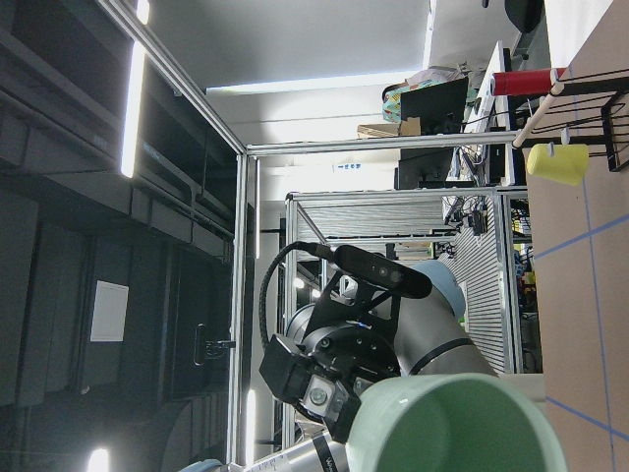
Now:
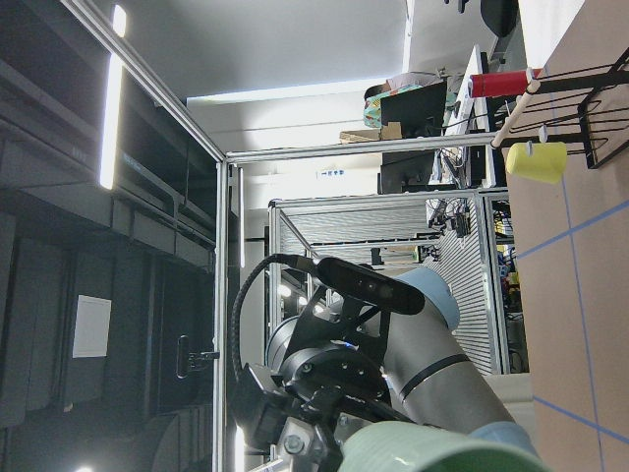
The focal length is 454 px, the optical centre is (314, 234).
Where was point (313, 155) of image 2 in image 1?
[332, 150]
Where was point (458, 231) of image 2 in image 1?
[475, 229]
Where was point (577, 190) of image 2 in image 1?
[598, 192]
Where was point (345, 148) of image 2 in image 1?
[364, 144]
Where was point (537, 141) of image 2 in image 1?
[558, 142]
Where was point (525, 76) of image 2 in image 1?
[548, 76]
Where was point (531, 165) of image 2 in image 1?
[552, 166]
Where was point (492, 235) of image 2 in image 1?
[510, 234]
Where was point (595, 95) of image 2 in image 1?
[618, 98]
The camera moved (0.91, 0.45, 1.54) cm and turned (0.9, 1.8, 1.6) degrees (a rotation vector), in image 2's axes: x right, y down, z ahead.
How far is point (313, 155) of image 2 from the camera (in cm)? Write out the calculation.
Same point in image 1: (332, 150)
Lens distortion: small
With the camera's turn undone = (332, 150) rotated by (-0.9, -1.8, -1.6) degrees = (315, 157)
Parallax in x = 315 − 313 = 2 px, too small to triangulate
Estimated depth ≈ 159.4 cm
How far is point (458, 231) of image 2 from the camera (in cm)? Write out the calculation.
Same point in image 1: (475, 229)
Lens distortion: small
With the camera's turn undone = (475, 229) rotated by (-0.9, -1.8, -1.6) degrees = (459, 232)
Parallax in x = 459 − 458 = 1 px, too small to triangulate
Estimated depth ≈ 231.0 cm
